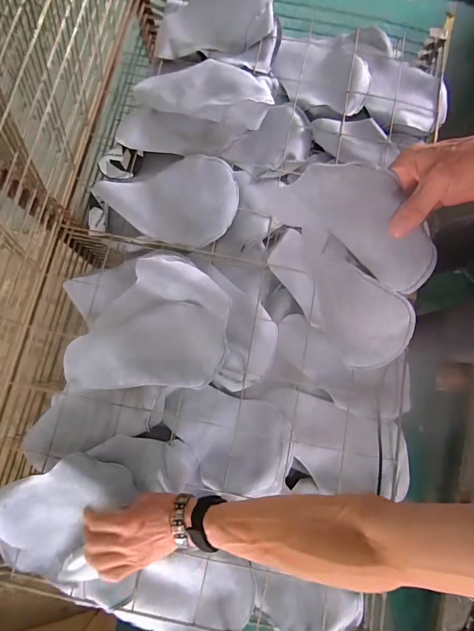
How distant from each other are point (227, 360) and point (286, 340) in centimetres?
11.7

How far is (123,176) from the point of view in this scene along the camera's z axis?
69.9 cm

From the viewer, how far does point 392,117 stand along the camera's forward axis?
708 mm

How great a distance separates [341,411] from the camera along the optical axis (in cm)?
61.0

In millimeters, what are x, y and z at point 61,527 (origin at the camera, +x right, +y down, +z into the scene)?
(-274, 331, 531)

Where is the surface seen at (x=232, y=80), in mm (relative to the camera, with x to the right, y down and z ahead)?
(-9, -463, 669)

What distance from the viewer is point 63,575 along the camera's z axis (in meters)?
0.473

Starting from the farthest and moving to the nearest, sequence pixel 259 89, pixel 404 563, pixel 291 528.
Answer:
pixel 259 89, pixel 291 528, pixel 404 563

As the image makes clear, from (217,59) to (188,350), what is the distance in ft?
1.976

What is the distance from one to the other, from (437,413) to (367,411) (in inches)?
29.85

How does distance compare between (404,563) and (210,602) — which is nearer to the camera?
(404,563)

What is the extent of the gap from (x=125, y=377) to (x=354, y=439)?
1.374ft

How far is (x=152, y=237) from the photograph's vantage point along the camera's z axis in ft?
2.129

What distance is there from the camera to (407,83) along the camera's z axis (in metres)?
0.728

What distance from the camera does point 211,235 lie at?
63.5cm

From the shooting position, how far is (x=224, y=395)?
62.9 cm

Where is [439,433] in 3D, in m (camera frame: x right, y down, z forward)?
(0.691, 0.403, 1.164)

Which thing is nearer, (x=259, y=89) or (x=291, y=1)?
(x=259, y=89)

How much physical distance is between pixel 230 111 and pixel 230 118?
1.1cm

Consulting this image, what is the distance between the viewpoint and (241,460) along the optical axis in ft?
1.915

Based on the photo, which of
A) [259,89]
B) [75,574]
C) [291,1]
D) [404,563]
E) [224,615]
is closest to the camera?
[404,563]

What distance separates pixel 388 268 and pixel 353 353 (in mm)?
126

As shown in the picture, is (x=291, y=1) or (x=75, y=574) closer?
(x=75, y=574)
